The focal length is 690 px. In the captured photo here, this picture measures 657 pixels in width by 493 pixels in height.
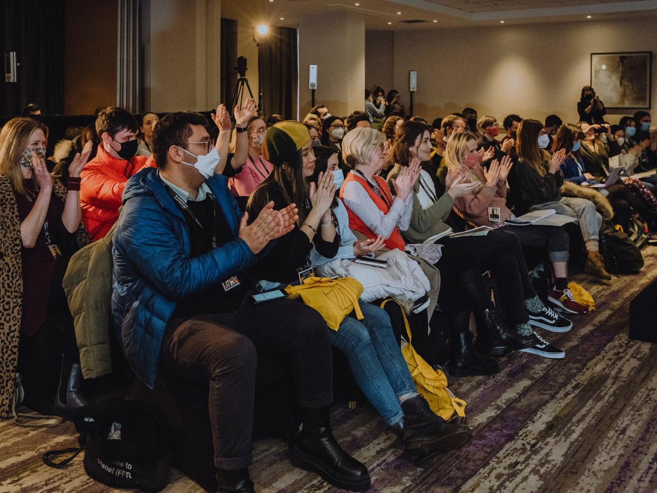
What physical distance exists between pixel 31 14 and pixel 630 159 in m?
7.58

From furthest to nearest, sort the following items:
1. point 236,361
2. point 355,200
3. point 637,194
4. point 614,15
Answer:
1. point 614,15
2. point 637,194
3. point 355,200
4. point 236,361

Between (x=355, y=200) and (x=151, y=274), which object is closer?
(x=151, y=274)

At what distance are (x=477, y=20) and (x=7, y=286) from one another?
462 inches

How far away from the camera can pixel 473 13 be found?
42.1ft

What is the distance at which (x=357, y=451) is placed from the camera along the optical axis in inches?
105

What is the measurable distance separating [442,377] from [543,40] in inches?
471

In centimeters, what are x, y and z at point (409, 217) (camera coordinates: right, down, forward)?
(43, -15, 365)

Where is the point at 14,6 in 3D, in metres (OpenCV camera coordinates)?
(-3.94, -3.01, 8.57)

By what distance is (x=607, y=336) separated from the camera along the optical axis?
13.5 ft

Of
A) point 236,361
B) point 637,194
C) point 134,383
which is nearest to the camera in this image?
point 236,361

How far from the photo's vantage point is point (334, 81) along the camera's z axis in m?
11.9

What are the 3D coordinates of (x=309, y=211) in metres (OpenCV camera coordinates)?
(-0.08, -0.15, 2.90)

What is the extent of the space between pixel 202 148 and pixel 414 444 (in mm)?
1341

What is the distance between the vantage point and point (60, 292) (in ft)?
9.83

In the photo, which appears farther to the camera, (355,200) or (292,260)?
(355,200)

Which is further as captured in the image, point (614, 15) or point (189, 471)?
point (614, 15)

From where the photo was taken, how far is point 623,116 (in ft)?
39.5

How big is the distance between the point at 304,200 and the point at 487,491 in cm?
131

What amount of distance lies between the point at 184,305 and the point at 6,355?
1.01m

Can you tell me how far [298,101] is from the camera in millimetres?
13063

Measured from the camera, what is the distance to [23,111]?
811 cm

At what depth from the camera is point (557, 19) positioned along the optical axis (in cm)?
1278
